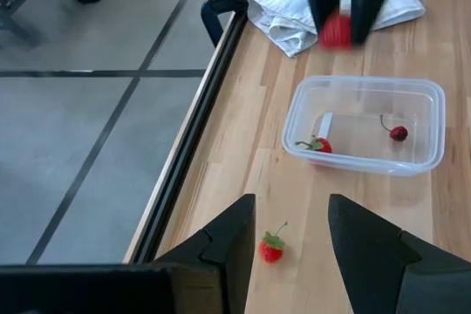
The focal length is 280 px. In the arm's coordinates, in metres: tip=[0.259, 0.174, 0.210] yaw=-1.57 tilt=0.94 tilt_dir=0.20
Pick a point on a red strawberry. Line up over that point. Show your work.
Red strawberry: at (318, 145)
Where the gripper would land: (338, 288)
Offset right in the picture ≈ -0.003 m
Offset up in the picture ≈ 0.171 m
Picture right, in the arm's axes = (cos(yaw), sin(yaw)) = (cos(-1.57), sin(-1.57)) = (0.001, -1.000)
Picture up, in the arm's axes = (-sin(yaw), cos(yaw)) = (1.000, 0.001)
Move = offset right · picture right + offset up · picture up = -0.003 · (0.001, -1.000) + 0.171 · (1.000, 0.001) = (0.171, 0.003) m
Goal = tip + move = (0.259, 0.174) + (0.171, 0.003) = (0.430, 0.177) m
Distance to move = √(0.171² + 0.003²) = 0.171 m
Lined up before the move (within 0.02 m)? 0.171 ≥ 0.02, so no
